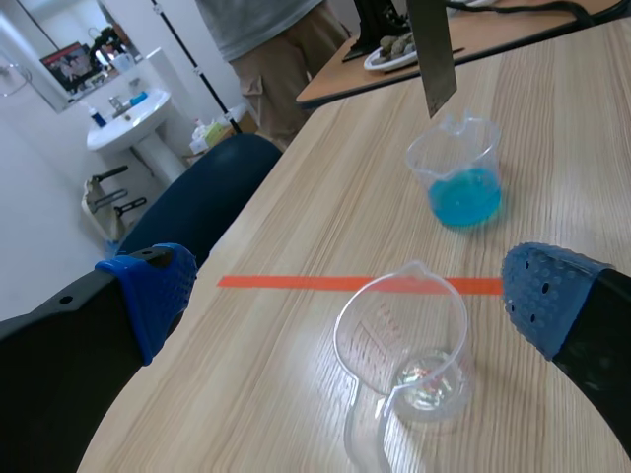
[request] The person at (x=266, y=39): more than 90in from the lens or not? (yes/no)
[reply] No.
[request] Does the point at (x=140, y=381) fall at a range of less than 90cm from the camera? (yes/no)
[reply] Yes.
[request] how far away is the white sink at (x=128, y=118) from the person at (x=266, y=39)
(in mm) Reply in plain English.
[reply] The 3D distance between the person at (x=266, y=39) and the white sink at (x=128, y=118) comes to 1535mm.
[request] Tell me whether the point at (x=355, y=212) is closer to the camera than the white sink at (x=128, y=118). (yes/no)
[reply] Yes.
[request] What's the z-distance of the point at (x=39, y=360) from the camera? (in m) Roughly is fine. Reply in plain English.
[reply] The point at (x=39, y=360) has a depth from the camera of 0.07m.
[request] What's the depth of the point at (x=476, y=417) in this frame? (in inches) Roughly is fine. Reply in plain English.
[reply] The distance between the lens and the point at (x=476, y=417) is 11in.
